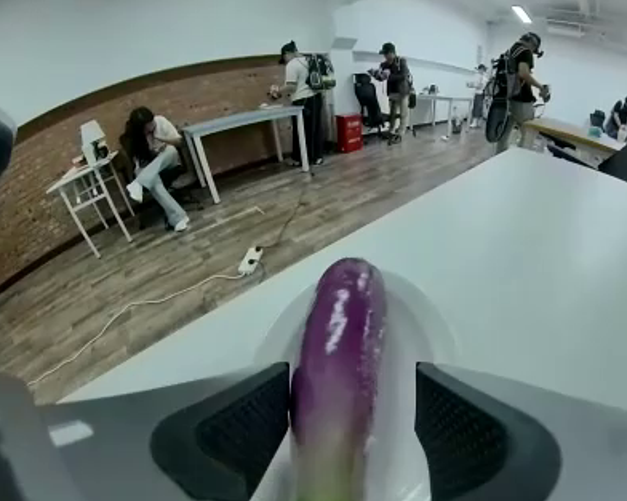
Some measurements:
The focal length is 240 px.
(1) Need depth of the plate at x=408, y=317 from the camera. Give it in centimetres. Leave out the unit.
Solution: 15.2
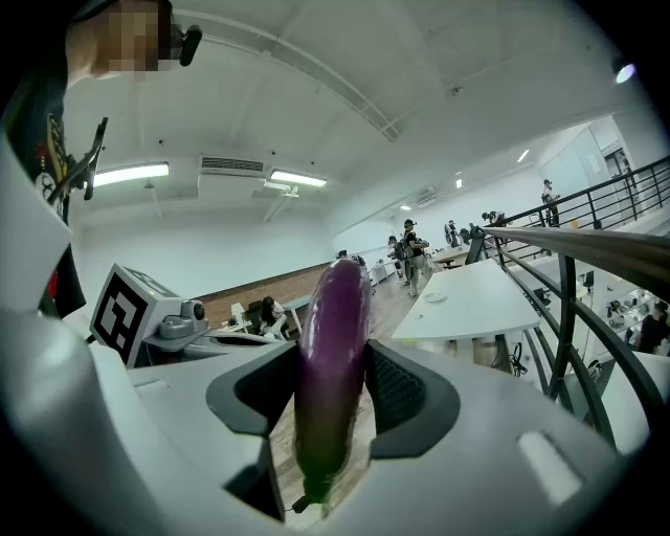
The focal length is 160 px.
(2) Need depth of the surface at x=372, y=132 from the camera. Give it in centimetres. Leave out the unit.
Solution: 255.4
